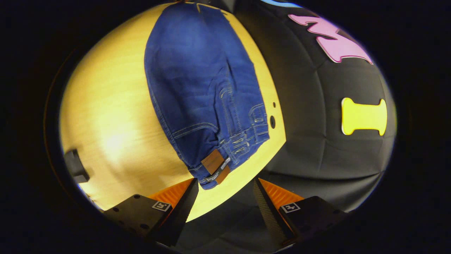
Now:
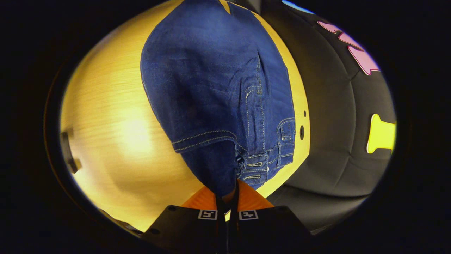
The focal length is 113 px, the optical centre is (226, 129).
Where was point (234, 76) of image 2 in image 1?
[210, 83]
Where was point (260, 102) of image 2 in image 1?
[231, 98]
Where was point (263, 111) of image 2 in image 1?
[235, 104]
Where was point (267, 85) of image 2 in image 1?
[236, 85]
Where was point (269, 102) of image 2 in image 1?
[238, 96]
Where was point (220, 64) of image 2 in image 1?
[196, 74]
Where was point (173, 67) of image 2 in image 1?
[165, 82]
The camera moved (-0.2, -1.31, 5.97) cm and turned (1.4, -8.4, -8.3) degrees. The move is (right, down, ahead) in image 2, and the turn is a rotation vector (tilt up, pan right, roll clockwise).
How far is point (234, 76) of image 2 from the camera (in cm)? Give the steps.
Match in image 1: (210, 83)
Lens distortion: too large to triangulate
Estimated depth ≈ 15.5 cm
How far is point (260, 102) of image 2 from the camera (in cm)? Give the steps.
Match in image 1: (231, 98)
Lens distortion: too large to triangulate
Estimated depth ≈ 18.3 cm
